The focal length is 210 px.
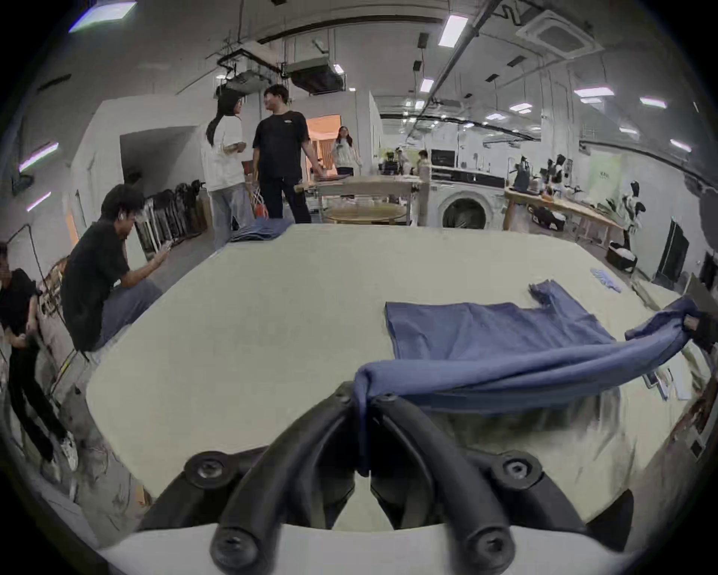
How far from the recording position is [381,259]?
2.257 ft

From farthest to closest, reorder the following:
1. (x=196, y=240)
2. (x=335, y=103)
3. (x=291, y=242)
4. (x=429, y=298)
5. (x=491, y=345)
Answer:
(x=335, y=103), (x=196, y=240), (x=291, y=242), (x=429, y=298), (x=491, y=345)

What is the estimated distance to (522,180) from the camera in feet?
5.028

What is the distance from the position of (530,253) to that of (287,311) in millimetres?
974

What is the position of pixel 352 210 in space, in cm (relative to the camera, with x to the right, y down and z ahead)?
(-6.7, -70.8, 187.1)

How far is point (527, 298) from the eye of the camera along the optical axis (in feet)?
1.586

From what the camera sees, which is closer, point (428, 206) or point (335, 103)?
point (428, 206)

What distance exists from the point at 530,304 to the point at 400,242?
52.1 centimetres

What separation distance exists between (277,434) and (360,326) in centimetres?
25.9

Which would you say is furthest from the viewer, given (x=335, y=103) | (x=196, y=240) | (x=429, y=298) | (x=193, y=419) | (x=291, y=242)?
(x=335, y=103)

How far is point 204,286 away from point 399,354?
0.622 m

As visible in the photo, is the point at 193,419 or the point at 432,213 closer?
the point at 193,419

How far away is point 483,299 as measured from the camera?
0.494 m

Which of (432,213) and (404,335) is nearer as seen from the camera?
(404,335)

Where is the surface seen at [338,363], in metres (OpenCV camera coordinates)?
(-0.036, 0.133, 0.361)

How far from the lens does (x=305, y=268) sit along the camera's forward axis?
2.123 ft

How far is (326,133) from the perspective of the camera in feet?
17.202

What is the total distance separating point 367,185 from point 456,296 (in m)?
1.209

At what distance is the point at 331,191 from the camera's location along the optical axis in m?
1.543

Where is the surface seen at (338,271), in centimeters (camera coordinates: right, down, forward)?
(-6.3, -4.9, 62.7)

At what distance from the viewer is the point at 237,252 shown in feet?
2.556

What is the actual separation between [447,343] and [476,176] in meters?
1.384

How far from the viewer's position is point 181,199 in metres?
3.206
